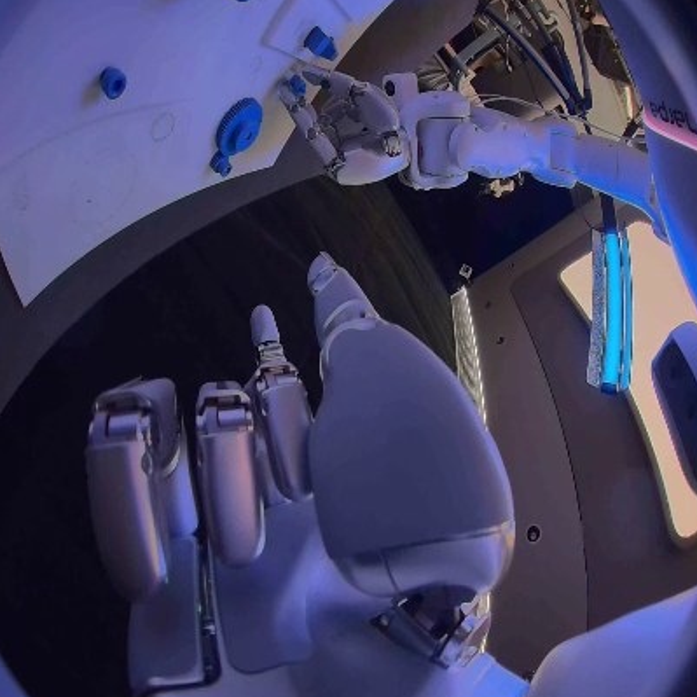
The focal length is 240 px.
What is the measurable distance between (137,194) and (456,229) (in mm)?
3154

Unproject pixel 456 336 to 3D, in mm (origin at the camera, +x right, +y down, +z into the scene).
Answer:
(1326, -125, 2725)

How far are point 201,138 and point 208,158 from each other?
32mm

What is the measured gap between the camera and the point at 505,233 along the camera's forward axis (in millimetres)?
2534

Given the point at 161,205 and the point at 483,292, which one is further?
the point at 483,292

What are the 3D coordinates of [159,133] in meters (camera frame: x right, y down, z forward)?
(-0.152, -0.147, 0.124)

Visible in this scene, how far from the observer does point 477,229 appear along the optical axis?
260.2 centimetres

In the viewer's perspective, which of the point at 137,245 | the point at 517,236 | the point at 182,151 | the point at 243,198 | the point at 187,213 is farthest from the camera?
the point at 517,236

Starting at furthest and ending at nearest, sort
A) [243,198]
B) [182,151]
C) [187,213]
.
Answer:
[243,198]
[187,213]
[182,151]

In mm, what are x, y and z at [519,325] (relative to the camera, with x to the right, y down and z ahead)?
(1793, -202, 2108)

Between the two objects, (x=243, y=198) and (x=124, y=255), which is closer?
(x=124, y=255)

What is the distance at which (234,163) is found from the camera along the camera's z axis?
260mm

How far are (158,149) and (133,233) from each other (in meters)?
0.095

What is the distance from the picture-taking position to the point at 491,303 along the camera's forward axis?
8.366 ft

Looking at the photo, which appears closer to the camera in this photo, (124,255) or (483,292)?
(124,255)

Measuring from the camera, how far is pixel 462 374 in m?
2.281

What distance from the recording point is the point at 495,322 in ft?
7.804

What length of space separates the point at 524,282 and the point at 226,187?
3.053 meters

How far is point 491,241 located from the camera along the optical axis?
264.3 cm

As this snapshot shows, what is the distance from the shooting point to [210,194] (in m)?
0.296

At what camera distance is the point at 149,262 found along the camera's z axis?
23.7 cm

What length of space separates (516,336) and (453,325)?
0.877 m

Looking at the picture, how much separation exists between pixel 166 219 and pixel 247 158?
0.132 metres
